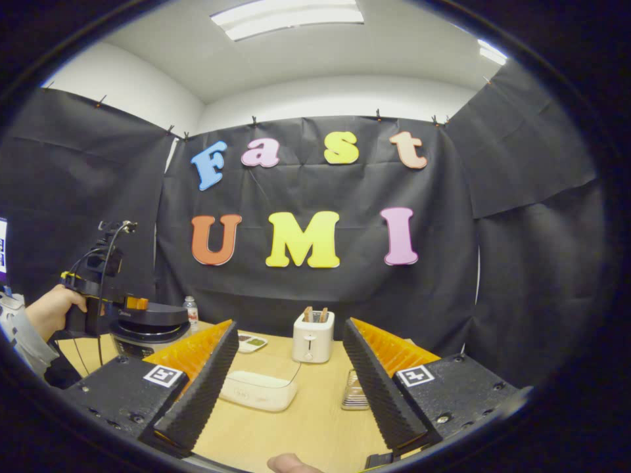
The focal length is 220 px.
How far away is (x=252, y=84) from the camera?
1770 mm

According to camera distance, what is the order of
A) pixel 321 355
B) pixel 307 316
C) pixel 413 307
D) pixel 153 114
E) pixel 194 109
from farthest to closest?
pixel 194 109 > pixel 153 114 > pixel 413 307 > pixel 307 316 > pixel 321 355

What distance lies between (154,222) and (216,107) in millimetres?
1818

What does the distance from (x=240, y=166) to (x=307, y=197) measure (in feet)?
1.578

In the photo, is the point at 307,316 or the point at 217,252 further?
the point at 217,252

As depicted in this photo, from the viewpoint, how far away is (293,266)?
100.2 centimetres

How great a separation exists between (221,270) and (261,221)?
359mm

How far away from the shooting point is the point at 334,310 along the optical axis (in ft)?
3.063

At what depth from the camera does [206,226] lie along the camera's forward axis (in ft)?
3.472

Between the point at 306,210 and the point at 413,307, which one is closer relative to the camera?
the point at 413,307

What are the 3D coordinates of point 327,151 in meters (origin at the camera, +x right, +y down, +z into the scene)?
(0.085, -0.570, 1.158)

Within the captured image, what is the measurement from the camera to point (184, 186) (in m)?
1.139

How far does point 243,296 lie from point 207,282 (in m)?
0.221

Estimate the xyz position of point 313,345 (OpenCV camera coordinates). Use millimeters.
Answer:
(3, 391, 589)

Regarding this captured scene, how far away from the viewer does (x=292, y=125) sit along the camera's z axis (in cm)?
120.2

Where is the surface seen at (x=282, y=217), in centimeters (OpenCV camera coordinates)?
(-16.9, -11.4, 107.0)

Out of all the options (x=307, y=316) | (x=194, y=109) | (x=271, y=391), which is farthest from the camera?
(x=194, y=109)

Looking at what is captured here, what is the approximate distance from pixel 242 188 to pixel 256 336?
2.887ft

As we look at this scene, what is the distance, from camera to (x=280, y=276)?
3.251 feet

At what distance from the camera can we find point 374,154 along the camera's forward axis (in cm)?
112.6

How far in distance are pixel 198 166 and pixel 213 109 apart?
4.534 feet

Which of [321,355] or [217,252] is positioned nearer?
[321,355]

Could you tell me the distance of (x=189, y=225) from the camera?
3.524 ft
